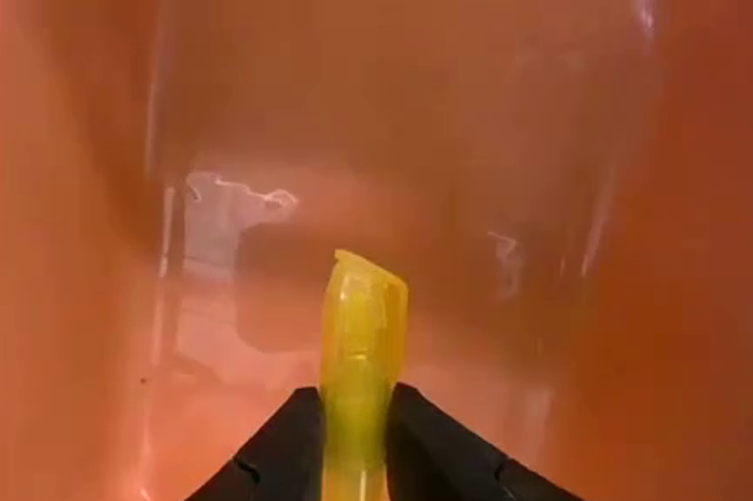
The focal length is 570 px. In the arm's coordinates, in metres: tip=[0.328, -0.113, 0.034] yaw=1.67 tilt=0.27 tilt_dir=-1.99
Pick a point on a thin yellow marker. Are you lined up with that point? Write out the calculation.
Thin yellow marker: pixel (356, 375)
Where the gripper would land: (352, 410)
Error right in the picture ≈ 0.001 m
Error up in the picture ≈ 0.009 m
Picture right, in the arm's axes = (cos(yaw), sin(yaw)) = (cos(1.67), sin(1.67)) = (-0.099, 0.995)
Picture up, in the arm's axes = (-sin(yaw), cos(yaw)) = (-0.995, -0.099)
Move = error right · picture right + error up · picture up = 0.001 · (-0.099, 0.995) + 0.009 · (-0.995, -0.099) = (-0.009, 0.000) m
New position = tip + move = (0.328, -0.113) + (-0.009, 0.000) = (0.319, -0.113) m
Length of the move = √((-0.009)² + 0.000²) = 0.009 m
Lined up (within 0.02 m)? 0.009 < 0.02, so yes
